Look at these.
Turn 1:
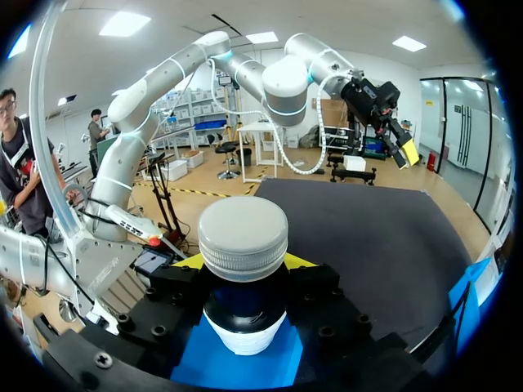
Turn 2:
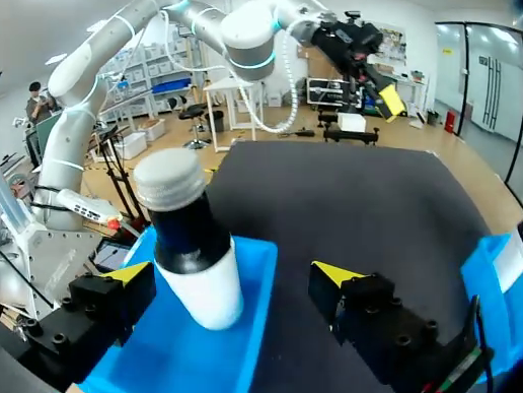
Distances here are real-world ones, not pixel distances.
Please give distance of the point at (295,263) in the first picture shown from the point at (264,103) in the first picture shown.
That's roughly 1.3 ft.

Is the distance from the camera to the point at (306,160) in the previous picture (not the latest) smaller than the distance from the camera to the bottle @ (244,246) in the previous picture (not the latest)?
Nope.

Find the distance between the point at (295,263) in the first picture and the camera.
It's 0.3 ft away.

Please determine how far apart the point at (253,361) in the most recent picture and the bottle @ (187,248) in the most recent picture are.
0.3 ft

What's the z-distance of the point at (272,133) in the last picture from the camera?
8.7 ft, roughly.

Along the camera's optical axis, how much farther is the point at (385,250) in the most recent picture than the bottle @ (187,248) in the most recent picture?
Close to 0.5 ft.

